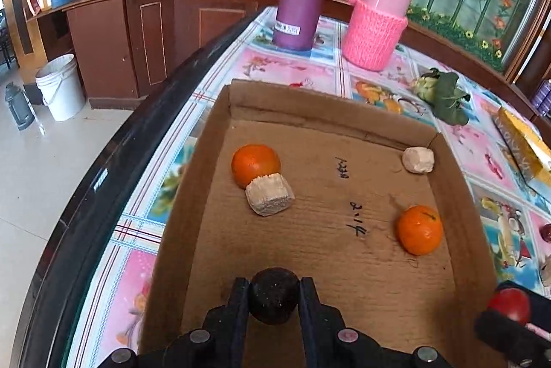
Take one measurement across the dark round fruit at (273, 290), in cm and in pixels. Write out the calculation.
Physical size ≈ 2.7 cm
Edge pixels: (272, 325), (275, 267)
Size in pixels = √((275 − 272)² + (325 − 267)²) = 58 px
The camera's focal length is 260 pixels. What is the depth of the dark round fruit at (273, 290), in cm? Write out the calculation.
Depth = focal length × physical size ÷ size in pixels = 260 × 2.7 ÷ 58 = 12.1 cm
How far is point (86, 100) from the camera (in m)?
1.312
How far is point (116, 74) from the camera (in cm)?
108.1
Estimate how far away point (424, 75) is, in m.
0.303
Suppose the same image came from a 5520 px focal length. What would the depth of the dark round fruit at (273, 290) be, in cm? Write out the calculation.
Depth = focal length × physical size ÷ size in pixels = 5520 × 2.7 ÷ 58 = 257.0 cm
